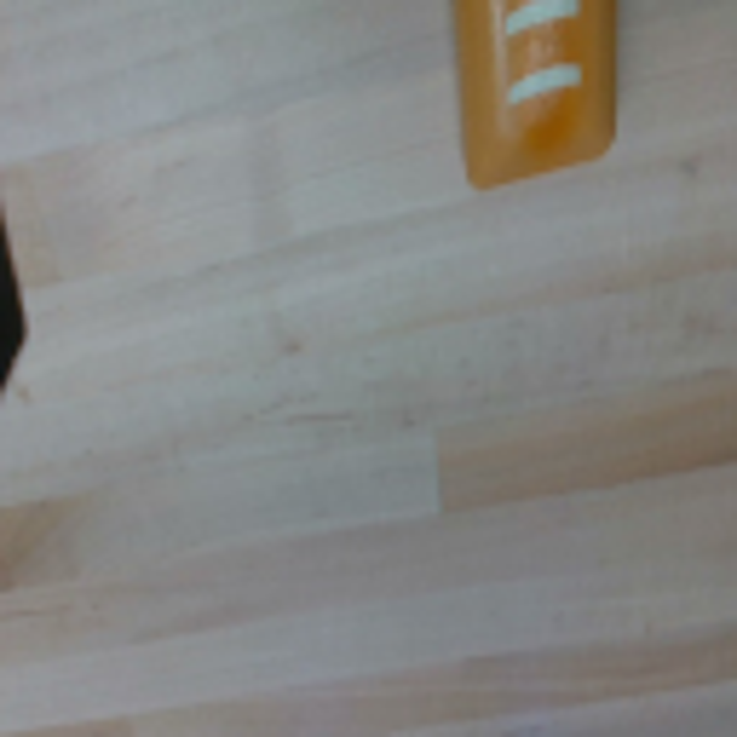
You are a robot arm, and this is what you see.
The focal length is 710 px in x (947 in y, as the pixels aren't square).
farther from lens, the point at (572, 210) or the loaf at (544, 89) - The point at (572, 210)
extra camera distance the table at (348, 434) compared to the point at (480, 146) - 3.0 inches
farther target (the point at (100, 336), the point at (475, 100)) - The point at (100, 336)
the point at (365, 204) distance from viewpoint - 10.0 inches
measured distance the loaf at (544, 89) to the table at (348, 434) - 5.3 inches
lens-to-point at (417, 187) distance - 9.9 inches
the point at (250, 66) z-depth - 9.2 inches
